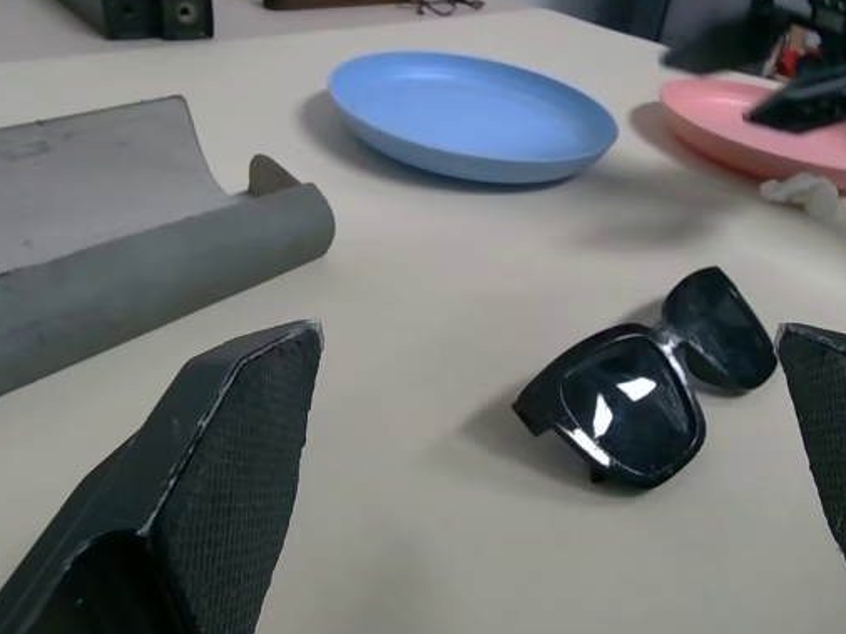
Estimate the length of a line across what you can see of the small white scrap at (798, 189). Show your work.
Real span: about 4.3 cm
Opposite edges: (772, 180), (838, 204)
Span in pixels = sqrt((838 - 772)^2 + (204 - 180)^2) = 70 px
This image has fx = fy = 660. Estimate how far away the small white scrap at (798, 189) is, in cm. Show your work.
Depth = focal length * real span / span in pixels = 660 * 4.3 / 70 = 40.5 cm
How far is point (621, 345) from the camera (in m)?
0.223
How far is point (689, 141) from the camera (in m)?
0.468
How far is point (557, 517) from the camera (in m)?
0.192
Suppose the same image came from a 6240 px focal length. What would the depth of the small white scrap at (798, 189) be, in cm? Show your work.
Depth = focal length * real span / span in pixels = 6240 * 4.3 / 70 = 383.3 cm
